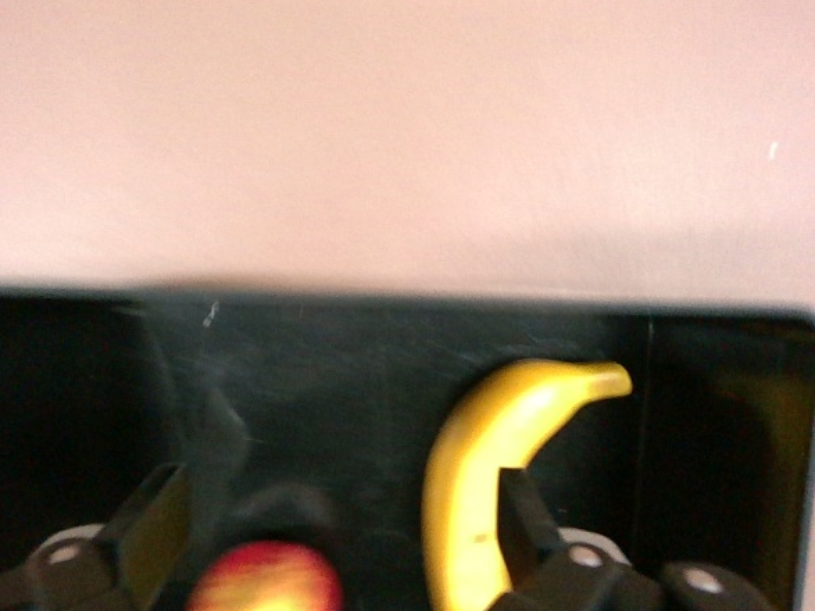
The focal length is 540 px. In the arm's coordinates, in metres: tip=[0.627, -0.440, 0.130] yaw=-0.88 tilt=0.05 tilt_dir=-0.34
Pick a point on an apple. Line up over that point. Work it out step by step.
Apple: pixel (265, 593)
Spot straight below the gripper: (345, 395)
Gap right in the image ~ -0.037 m
Gap up in the image ~ -0.076 m
Image right, in the arm's axes = (cos(yaw), sin(yaw)) = (cos(-0.88), sin(-0.88)) = (0.637, -0.771)
Image up, in the arm's axes = (-sin(yaw), cos(yaw)) = (0.771, 0.637)
Move = gap right * image right + gap up * image up = -0.037 * (0.637, -0.771) + (-0.076) * (0.771, 0.637) = (-0.082, -0.020) m
New position = tip + move = (0.627, -0.440) + (-0.082, -0.020) = (0.545, -0.460) m
Length of the move = sqrt((-0.082)**2 + (-0.020)**2) = 0.084 m
Already lined up (within 0.02 m)? 0.084 >= 0.02, so no
